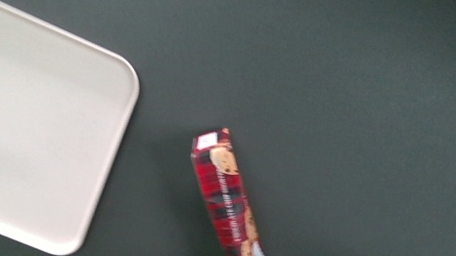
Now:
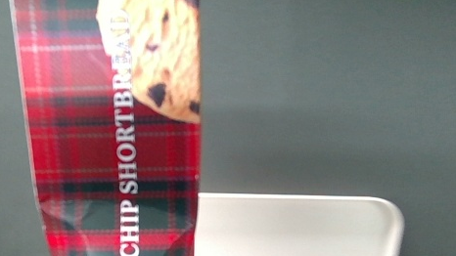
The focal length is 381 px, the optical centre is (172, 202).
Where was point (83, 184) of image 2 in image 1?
moved
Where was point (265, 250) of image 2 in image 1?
[31, 96]
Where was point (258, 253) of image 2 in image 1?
[24, 97]
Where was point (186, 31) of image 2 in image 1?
moved
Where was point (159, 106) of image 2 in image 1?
moved
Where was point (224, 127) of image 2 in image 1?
out of view
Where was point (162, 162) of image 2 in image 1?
moved
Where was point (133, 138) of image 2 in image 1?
moved
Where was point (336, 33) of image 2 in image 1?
out of view
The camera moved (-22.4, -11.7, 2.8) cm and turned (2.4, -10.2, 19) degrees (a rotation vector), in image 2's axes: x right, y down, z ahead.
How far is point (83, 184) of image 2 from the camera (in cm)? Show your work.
In image 1: it moved, so can't triangulate
Depth ≈ 8.5 cm
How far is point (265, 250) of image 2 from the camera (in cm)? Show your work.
In image 1: (31, 96)
Lens distortion: small
Without the rotation = (31, 96) rotated by (-2.4, 10.2, -19) degrees = (82, 155)
Shift in x = 82 - 265 = -183 px
Pixels from centre = 82 - 172 = -90 px
Depth = (focal length · move right - pixels from centre · move ahead) / shift = (381 · (-22.4) - (-90) · 2.8) / (-183) = (-8534.4 - (-252)) / (-183) = -8282.4 / (-183) = 45.3 cm
